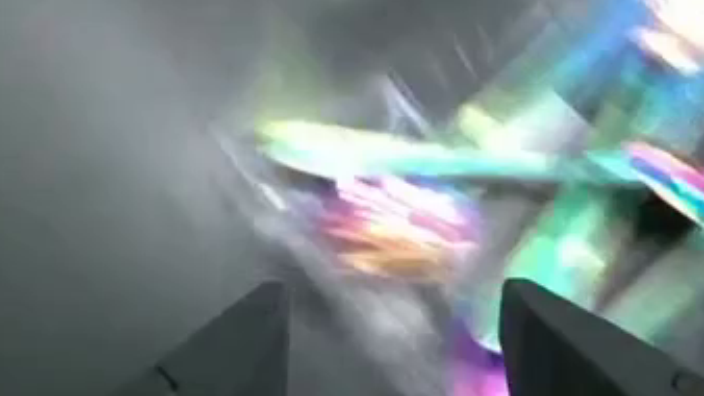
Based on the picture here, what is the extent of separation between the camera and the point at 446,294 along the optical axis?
23.9cm

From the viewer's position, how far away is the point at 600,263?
0.24m

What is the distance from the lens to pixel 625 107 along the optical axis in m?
0.27

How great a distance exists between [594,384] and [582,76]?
0.22 meters

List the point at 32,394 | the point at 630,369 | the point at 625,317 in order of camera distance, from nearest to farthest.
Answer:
the point at 630,369 < the point at 32,394 < the point at 625,317

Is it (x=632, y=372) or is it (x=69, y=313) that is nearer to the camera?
(x=632, y=372)

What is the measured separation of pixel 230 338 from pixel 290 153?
164mm

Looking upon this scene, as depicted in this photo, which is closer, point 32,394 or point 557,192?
point 32,394

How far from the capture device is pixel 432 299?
0.24 metres

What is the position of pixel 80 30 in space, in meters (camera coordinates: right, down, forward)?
(-0.098, -0.061, 0.240)

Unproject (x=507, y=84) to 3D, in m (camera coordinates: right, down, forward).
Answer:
(0.060, -0.044, 0.265)

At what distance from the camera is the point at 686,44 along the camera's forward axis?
0.28 meters

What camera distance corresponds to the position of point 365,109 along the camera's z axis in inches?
9.93

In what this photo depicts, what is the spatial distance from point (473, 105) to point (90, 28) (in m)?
0.14

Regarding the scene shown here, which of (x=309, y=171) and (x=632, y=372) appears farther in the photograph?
(x=309, y=171)

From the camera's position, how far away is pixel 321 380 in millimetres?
224

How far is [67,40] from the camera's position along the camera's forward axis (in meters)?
0.24

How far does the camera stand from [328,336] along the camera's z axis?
0.23 m

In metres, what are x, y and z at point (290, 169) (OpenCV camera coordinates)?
(-0.022, -0.010, 0.241)

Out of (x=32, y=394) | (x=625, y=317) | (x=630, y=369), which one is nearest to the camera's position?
(x=630, y=369)

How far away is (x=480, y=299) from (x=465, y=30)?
10.6cm

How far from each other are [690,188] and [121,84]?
0.21m
